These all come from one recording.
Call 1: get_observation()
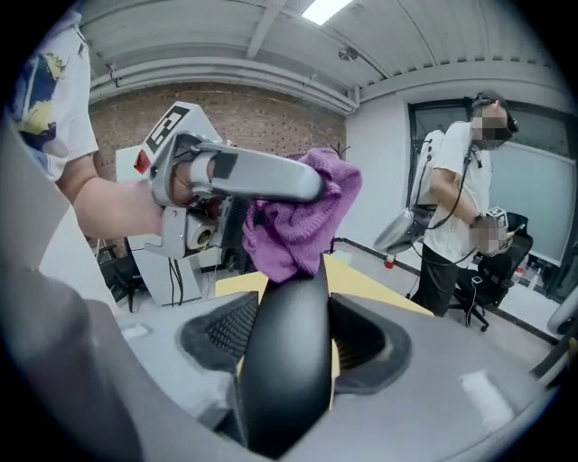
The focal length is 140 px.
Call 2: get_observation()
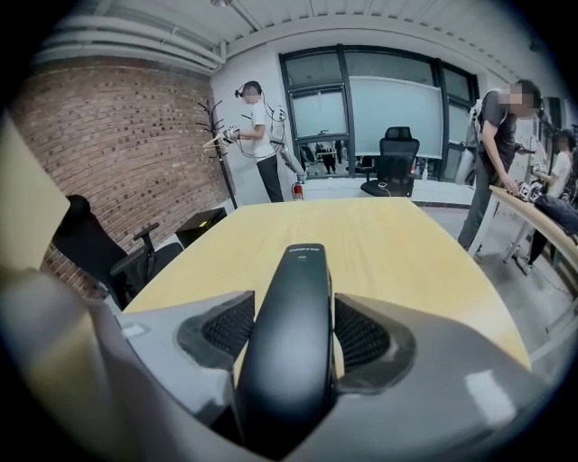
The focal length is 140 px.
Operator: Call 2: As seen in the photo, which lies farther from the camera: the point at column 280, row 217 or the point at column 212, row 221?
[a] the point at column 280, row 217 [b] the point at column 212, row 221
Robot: b
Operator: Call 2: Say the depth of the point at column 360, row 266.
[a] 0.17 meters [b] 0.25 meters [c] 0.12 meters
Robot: a
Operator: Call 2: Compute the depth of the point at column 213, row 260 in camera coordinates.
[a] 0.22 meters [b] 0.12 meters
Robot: a
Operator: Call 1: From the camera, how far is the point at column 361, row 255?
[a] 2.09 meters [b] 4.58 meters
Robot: a
